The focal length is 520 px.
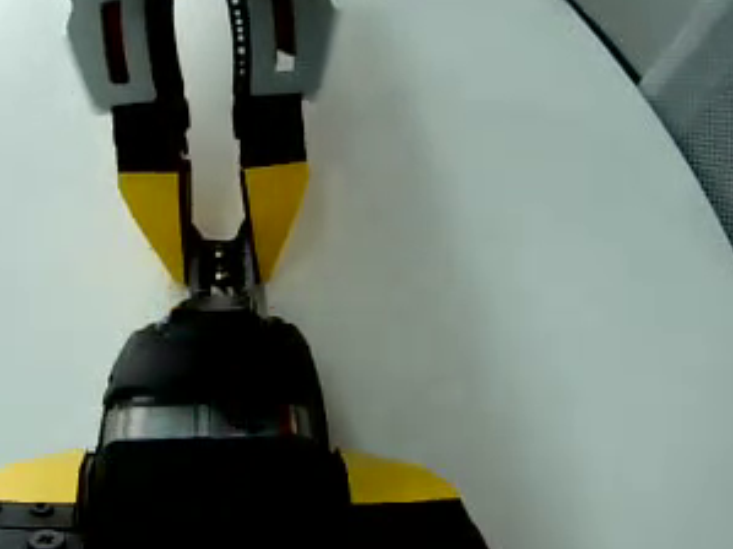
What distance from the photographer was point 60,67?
23.4 centimetres

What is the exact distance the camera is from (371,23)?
288 millimetres

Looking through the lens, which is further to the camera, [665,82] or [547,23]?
[547,23]

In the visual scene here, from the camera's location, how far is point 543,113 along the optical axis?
0.270 metres

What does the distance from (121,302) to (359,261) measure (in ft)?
0.301

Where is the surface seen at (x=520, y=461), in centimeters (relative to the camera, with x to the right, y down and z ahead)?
(5.8, 6.7, 17.4)

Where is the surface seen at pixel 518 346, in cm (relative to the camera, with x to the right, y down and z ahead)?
(6.0, 2.9, 19.7)

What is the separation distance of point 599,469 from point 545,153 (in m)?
0.153

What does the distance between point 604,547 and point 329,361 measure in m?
0.130

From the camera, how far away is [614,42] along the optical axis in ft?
5.146

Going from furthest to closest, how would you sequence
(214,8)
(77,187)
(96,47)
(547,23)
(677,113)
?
(547,23) > (677,113) > (214,8) > (77,187) > (96,47)

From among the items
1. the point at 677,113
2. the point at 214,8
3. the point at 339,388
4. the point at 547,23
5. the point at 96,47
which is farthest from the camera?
the point at 547,23

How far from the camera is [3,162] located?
19.6cm

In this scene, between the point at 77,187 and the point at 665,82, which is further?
the point at 665,82

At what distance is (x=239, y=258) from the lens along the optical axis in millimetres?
179

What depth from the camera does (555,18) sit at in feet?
1.089

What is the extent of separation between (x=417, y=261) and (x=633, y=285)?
10.7 cm

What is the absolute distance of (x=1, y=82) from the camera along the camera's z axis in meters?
0.222

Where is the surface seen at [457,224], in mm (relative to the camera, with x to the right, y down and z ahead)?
(39, -20, 220)

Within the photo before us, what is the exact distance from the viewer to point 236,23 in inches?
5.53

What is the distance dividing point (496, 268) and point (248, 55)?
12.9 cm

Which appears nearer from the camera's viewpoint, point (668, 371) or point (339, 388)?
point (339, 388)
